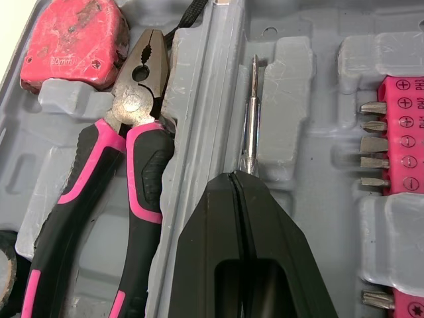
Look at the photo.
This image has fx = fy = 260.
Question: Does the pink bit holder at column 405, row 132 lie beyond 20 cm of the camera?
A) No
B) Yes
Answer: A) No

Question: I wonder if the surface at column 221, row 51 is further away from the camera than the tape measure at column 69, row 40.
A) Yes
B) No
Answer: B) No

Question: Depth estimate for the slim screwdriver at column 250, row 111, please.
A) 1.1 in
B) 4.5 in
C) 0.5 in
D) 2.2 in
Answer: B) 4.5 in

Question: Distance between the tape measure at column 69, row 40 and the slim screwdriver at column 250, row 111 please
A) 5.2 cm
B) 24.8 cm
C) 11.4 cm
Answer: C) 11.4 cm

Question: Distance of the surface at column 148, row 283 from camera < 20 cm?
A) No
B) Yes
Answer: B) Yes

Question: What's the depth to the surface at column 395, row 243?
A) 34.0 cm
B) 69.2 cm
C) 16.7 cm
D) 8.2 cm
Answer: D) 8.2 cm

